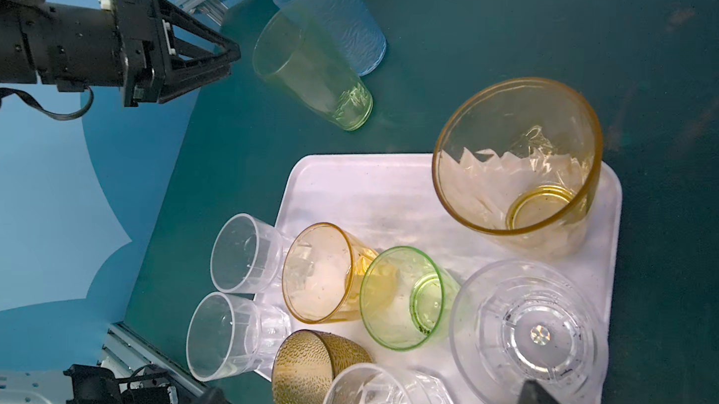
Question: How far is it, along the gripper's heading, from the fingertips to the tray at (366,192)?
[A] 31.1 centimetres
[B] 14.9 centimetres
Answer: [A] 31.1 centimetres

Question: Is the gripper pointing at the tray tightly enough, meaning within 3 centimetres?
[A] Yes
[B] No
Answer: [B] No

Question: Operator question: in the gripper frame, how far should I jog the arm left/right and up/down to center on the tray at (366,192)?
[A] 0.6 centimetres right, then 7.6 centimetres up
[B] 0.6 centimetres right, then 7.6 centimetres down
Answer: [B] 0.6 centimetres right, then 7.6 centimetres down

